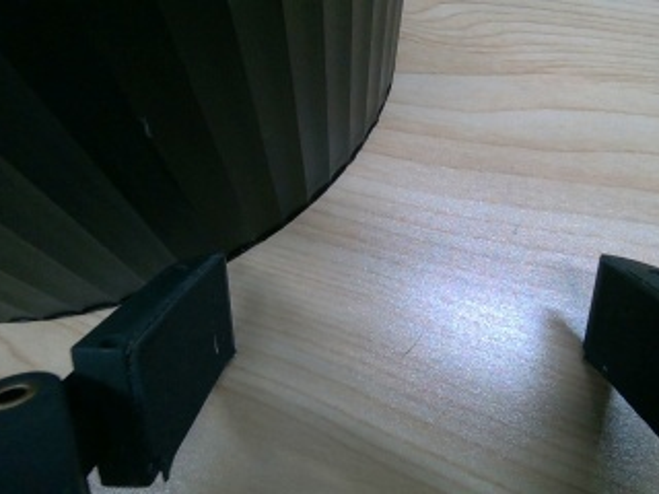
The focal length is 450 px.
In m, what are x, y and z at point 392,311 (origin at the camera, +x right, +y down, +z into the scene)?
(0.015, 0.015, 0.103)

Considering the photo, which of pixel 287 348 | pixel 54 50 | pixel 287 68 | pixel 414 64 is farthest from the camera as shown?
pixel 414 64

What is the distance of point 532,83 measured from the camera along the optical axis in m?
0.136

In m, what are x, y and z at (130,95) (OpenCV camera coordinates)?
(-0.027, -0.021, 0.064)

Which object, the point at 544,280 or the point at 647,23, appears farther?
the point at 647,23

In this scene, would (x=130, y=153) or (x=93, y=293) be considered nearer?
(x=130, y=153)

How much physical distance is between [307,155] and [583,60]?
0.341 feet

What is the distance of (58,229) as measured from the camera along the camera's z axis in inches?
3.10

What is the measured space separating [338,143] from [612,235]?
0.074m

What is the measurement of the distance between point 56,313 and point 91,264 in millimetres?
26

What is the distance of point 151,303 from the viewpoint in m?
0.068

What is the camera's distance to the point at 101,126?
0.214 feet

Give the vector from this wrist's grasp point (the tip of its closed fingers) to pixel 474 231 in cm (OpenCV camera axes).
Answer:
(1.8, -1.0, 0.1)

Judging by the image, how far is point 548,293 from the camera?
10.2 cm

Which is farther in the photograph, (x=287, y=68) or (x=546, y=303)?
(x=546, y=303)

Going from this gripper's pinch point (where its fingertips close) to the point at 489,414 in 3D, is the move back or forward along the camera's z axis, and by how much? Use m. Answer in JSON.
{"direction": "back", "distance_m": 0.020}

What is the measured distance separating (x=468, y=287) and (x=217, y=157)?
63 millimetres

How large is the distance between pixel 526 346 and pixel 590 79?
94mm

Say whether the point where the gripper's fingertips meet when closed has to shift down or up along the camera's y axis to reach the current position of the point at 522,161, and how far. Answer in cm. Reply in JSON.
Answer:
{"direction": "up", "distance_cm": 3.1}

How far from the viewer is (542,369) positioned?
0.094 m

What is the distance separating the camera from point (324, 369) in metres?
0.098

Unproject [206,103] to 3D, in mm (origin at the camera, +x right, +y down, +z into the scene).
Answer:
(-19, -23, 73)

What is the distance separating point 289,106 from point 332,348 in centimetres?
5.2

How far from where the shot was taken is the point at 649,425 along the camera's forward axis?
0.226ft

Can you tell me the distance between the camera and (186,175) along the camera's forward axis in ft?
0.270

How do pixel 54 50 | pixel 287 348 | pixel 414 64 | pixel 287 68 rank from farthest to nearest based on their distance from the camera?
pixel 414 64, pixel 287 348, pixel 287 68, pixel 54 50

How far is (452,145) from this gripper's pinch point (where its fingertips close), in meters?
0.042
